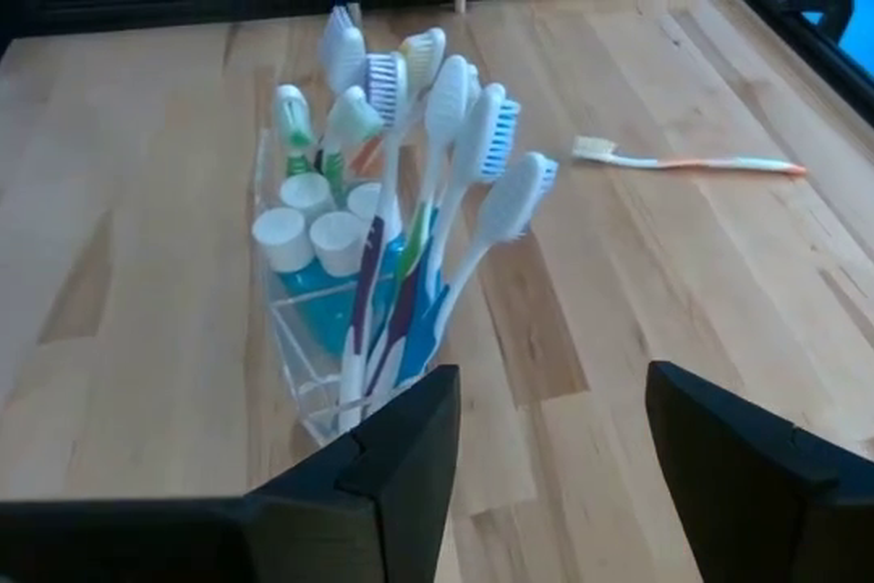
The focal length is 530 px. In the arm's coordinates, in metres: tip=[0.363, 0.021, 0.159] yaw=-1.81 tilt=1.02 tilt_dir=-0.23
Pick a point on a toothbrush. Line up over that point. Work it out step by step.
Toothbrush: at (593, 148)
Where the gripper would land: (541, 554)
Offset right in the image ≈ 0.050 m
Offset up in the image ≈ 0.289 m
Image right, in the arm's axes = (cos(yaw), sin(yaw)) = (cos(-1.81), sin(-1.81)) = (-0.237, -0.972)
Image up, in the arm's axes = (-sin(yaw), cos(yaw)) = (0.972, -0.237)
Move = offset right * image right + offset up * image up = 0.050 * (-0.237, -0.972) + 0.289 * (0.972, -0.237) = (0.269, -0.117) m
Target = tip + move = (0.363, 0.021) + (0.269, -0.117) = (0.632, -0.096) m
Length of the move = sqrt(0.269^2 + (-0.117)^2) = 0.293 m
Lined up to begin with (within 0.02 m)? 0.293 >= 0.02, so no
